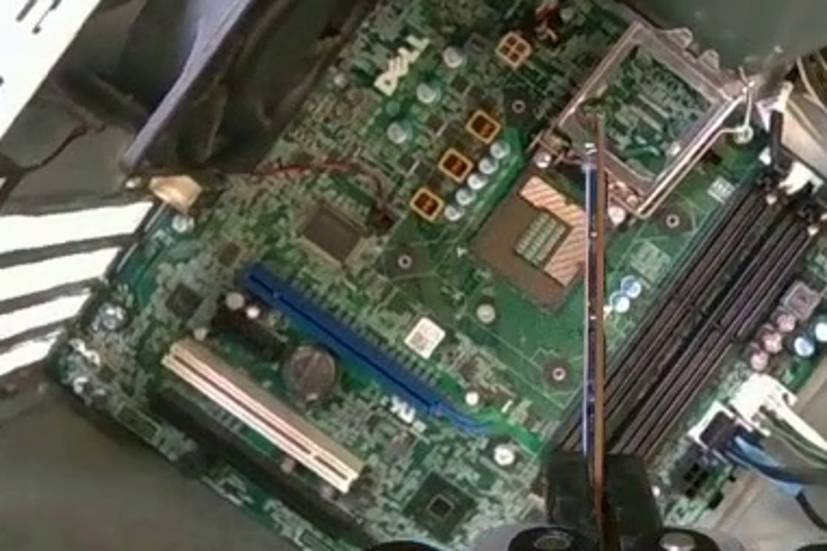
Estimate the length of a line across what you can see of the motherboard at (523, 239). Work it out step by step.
Physical span ≈ 24.7 cm
Edges: (300, 545), (674, 33)
Span in the image = sqrt((674 - 300)^2 + (545 - 33)^2) = 634 px
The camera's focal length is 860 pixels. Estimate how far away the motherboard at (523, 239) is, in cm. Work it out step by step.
Distance from the camera = focal length * physical span / span in the image = 860 * 24.7 / 634 = 33.5 cm
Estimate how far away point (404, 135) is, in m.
0.33
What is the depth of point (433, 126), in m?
0.33
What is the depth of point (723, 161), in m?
0.34
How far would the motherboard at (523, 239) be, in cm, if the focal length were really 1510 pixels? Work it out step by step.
Distance from the camera = focal length * physical span / span in the image = 1510 * 24.7 / 634 = 58.8 cm
